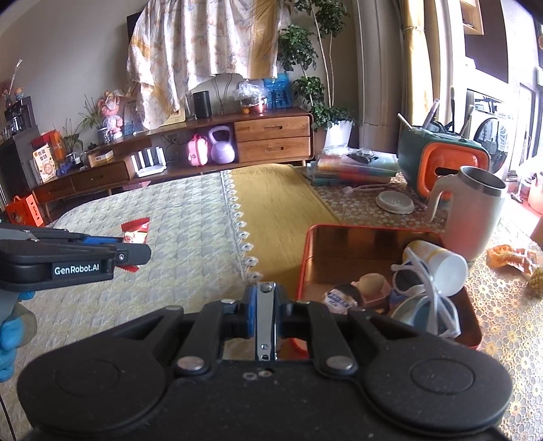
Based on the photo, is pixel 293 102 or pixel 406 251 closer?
pixel 406 251

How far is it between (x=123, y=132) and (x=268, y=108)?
120.5cm

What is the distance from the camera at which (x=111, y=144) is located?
1.586m

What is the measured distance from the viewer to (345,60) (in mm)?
1443

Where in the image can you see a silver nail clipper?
[265, 322]

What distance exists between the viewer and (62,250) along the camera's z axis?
10.3 cm

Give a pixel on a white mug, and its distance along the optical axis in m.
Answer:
(475, 210), 0.265 m

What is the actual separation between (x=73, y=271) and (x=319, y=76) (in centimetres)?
188.1

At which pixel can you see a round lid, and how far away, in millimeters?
(395, 202), 465 millimeters

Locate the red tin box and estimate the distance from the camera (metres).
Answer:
(373,231), 0.305 metres

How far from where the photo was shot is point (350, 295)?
0.875 ft

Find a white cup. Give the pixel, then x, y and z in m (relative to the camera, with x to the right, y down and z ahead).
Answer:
[438, 263], at (0.170, 0.032, 0.207)

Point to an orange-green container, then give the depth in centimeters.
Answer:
(445, 163), 40.0 centimeters

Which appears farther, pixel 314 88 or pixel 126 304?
pixel 314 88

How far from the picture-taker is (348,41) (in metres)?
1.358

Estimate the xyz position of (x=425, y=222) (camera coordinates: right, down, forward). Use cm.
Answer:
(28.3, -1.5, 38.8)

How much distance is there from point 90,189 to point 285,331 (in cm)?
211.2

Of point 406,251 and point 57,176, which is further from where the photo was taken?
point 57,176

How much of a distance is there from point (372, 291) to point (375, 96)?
163.0 cm

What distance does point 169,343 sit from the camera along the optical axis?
0.231 ft

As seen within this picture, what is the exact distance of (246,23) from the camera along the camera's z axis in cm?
133.0

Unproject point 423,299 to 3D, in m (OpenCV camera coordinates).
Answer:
(0.139, 0.061, 0.188)

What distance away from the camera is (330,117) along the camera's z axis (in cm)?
154.4
